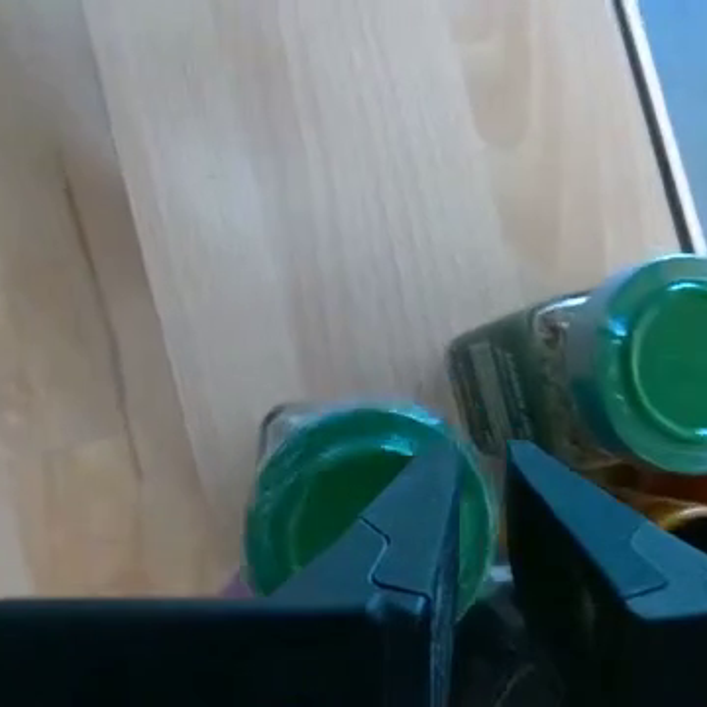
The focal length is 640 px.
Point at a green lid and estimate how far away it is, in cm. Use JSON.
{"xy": [676, 342], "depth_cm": 12.6}
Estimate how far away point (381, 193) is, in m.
0.225
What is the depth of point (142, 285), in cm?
24.6
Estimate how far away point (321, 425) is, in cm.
11.0
